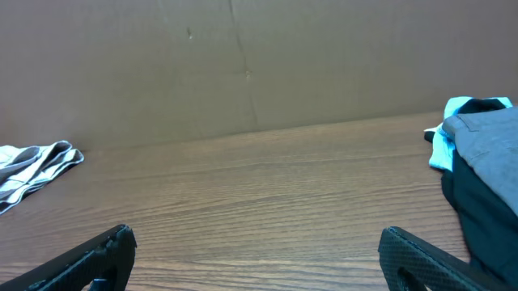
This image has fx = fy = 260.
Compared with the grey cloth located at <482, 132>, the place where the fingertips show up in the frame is lower.
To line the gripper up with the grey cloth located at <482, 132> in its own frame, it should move 13 in right and 3 in down.
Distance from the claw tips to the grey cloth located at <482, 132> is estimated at 17 in.
